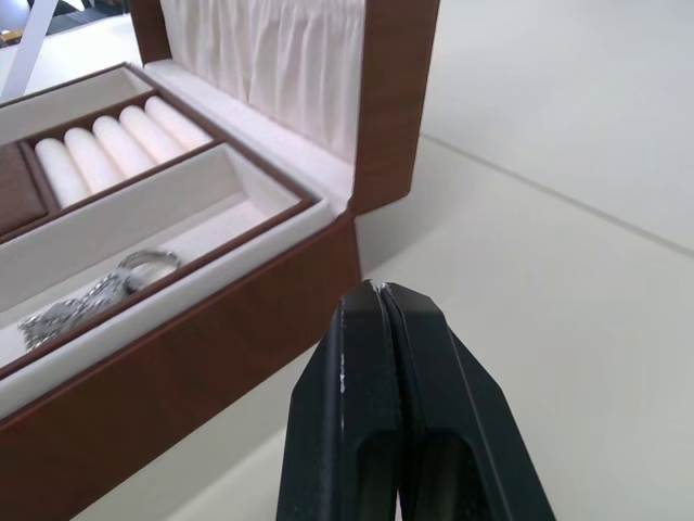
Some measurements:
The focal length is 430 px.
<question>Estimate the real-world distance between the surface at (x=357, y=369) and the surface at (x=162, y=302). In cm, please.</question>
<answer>around 7.8 centimeters</answer>
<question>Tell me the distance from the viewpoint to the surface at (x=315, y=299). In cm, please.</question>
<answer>around 15.5 centimeters</answer>
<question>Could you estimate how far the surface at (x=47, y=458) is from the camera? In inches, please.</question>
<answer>around 4.6 inches</answer>
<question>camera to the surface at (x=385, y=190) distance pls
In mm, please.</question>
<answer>around 154 millimeters</answer>
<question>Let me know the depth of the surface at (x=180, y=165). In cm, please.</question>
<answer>around 17.0 centimeters</answer>
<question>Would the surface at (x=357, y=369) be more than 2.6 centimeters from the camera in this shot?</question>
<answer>yes</answer>
